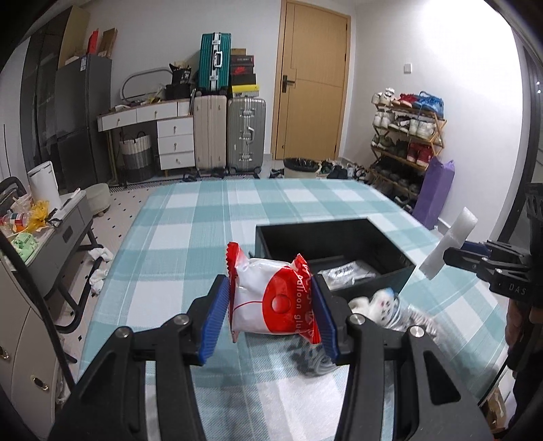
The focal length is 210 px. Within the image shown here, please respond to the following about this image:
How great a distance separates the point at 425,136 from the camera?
107.3cm

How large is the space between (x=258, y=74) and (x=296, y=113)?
0.635 meters

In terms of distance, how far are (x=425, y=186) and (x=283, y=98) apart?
171.2 cm

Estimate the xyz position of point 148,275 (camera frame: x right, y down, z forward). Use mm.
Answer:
(-178, 73, 262)

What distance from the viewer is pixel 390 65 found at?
135.9 cm

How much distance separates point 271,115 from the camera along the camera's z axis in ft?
6.886

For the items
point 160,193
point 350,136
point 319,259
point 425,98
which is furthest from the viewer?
point 350,136

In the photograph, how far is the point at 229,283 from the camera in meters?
0.115

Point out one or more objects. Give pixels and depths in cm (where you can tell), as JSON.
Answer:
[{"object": "table", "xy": [210, 217], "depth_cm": 41.3}, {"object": "open black box", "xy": [356, 234], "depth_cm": 31.0}, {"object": "flat clear packet", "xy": [343, 273]}, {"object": "red-and-white packet", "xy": [272, 299], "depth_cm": 11.0}]

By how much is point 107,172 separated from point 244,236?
7.930 feet

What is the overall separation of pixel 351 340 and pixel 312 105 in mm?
2550

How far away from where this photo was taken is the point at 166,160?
172.1cm

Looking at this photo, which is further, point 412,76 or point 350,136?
point 350,136

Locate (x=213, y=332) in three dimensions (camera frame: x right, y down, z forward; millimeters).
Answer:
(-24, 45, 78)

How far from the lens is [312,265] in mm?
311

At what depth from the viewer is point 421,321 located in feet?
0.605

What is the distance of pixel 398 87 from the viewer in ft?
4.507

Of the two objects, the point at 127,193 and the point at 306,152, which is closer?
the point at 127,193
